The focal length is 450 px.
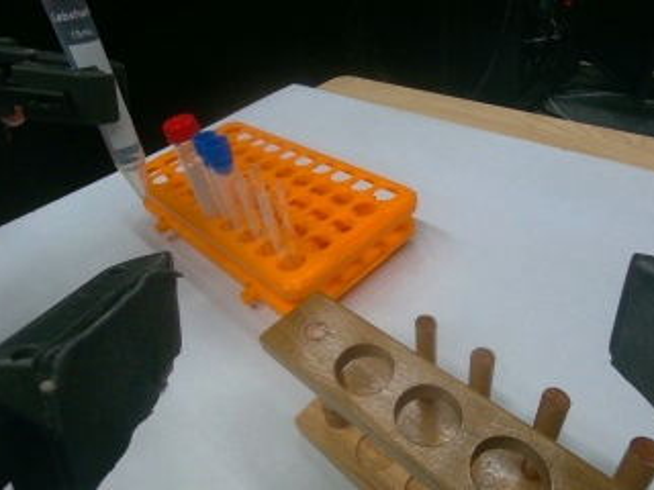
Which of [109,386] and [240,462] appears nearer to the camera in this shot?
[109,386]

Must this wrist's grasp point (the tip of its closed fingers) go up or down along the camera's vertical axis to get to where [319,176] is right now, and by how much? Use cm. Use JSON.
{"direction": "up", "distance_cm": 6.0}

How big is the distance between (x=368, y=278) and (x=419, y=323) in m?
0.128

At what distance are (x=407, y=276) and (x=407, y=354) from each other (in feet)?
0.506

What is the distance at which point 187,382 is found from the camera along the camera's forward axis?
0.925ft

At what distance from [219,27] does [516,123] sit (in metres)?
0.984

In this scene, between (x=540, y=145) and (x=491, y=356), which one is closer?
(x=491, y=356)

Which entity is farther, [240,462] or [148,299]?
[240,462]

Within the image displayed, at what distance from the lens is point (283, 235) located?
264 millimetres

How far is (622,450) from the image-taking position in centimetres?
20.6

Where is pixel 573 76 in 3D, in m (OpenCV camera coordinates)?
(1.105, -0.756, 1.926)

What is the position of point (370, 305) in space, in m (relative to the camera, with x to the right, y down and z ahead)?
(0.030, 0.041, 0.303)

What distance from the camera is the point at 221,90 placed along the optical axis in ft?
4.173

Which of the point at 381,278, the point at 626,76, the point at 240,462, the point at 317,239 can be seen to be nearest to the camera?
the point at 240,462

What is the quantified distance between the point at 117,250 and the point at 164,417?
0.195 metres

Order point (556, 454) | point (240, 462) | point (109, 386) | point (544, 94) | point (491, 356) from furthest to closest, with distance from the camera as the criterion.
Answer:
1. point (544, 94)
2. point (240, 462)
3. point (491, 356)
4. point (556, 454)
5. point (109, 386)

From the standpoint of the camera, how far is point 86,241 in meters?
0.426

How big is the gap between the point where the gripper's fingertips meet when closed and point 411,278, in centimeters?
21.0

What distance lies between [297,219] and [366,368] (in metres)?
0.155

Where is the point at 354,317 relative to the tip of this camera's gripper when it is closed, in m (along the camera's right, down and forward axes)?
(-0.003, 0.024, 0.075)

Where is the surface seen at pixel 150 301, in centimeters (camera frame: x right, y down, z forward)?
(-3.0, 1.0, 7.8)

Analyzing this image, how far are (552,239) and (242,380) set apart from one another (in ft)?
0.787

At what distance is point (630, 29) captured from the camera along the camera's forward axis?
146.0 cm

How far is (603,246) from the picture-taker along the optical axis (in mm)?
306

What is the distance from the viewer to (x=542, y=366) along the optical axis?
24.6cm

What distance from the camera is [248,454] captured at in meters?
0.239

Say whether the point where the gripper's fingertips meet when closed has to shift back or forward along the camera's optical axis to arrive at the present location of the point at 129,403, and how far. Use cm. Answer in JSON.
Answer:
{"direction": "back", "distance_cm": 3.9}
